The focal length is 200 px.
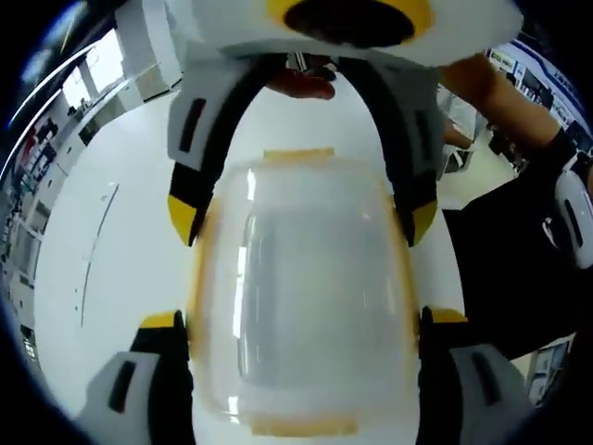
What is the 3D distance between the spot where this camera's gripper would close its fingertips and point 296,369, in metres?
0.079

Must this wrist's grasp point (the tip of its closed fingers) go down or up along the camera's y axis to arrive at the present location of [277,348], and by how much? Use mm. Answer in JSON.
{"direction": "down", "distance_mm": 61}

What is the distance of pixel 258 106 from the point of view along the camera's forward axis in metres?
0.348

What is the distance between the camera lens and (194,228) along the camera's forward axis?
0.114m

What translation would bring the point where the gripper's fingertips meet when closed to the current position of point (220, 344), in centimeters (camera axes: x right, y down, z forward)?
(-7.3, 6.5, 2.2)

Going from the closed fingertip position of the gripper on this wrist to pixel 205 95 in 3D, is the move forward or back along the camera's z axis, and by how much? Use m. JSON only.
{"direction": "back", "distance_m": 0.064}

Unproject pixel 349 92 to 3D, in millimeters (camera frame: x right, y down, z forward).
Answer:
(116, -311, 386)

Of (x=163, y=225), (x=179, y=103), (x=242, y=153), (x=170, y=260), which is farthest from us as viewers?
(x=242, y=153)

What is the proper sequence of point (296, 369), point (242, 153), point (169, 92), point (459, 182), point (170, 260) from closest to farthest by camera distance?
point (296, 369)
point (170, 260)
point (242, 153)
point (459, 182)
point (169, 92)

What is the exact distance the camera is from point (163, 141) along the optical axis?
1.022 feet

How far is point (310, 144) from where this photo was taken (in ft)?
0.916

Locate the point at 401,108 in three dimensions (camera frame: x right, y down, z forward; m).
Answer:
(0.042, -0.047, 0.064)

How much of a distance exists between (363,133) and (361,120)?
49 mm

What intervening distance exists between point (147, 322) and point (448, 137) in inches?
33.53

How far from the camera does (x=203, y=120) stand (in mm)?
68

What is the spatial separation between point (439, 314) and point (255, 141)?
12.24 inches

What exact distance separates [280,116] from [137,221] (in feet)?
0.994

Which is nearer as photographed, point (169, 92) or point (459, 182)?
point (459, 182)

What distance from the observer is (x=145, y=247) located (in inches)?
7.83

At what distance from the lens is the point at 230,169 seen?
25.7 centimetres

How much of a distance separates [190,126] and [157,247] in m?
0.202

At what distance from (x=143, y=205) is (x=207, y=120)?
10.50 inches

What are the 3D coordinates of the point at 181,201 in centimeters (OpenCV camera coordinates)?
(-6.8, -1.1, 9.6)

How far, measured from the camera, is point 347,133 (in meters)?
0.297

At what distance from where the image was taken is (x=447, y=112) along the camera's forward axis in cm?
52.2

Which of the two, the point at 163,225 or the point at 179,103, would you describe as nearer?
the point at 179,103

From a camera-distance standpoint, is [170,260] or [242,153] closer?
[170,260]
